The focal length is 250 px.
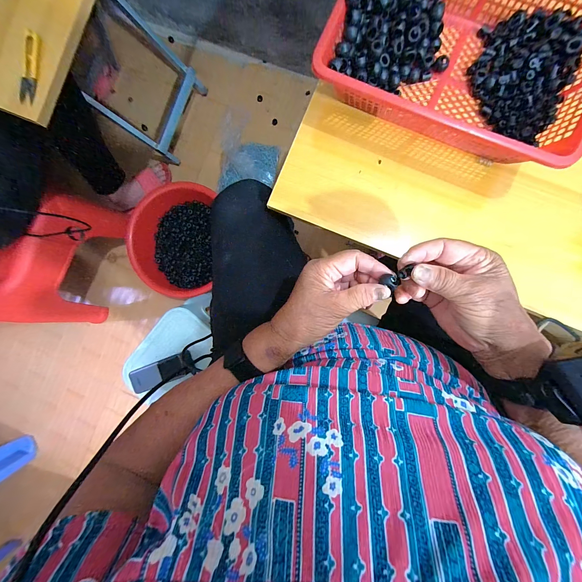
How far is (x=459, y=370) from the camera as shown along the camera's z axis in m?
0.29

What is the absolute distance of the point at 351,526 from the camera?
132 millimetres

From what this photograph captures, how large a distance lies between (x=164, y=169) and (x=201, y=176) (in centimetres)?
15.6

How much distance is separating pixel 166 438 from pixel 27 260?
69.6 centimetres

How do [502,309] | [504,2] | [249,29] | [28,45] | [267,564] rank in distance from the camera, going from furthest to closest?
[249,29], [28,45], [504,2], [502,309], [267,564]

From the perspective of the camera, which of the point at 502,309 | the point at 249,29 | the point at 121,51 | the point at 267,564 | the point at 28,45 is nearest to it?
the point at 267,564

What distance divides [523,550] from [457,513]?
27 millimetres

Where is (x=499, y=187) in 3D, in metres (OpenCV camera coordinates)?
(0.275, -0.136, 0.328)

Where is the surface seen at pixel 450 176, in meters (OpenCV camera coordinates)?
(0.213, -0.153, 0.332)

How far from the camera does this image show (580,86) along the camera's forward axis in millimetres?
276

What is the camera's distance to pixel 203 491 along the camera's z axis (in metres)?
0.16

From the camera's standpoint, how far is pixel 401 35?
11.90 inches

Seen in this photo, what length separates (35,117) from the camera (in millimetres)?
400

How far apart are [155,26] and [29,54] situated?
2.416 feet

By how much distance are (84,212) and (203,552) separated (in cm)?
100.8

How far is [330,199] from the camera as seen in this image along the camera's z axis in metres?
0.34

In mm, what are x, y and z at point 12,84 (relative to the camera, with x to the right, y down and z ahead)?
(-436, -323, 389)

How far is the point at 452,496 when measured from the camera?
0.14 metres

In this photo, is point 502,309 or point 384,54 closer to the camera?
point 502,309

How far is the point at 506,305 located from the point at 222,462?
0.25m

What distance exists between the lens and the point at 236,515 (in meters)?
0.14

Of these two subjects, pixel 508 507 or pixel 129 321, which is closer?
pixel 508 507
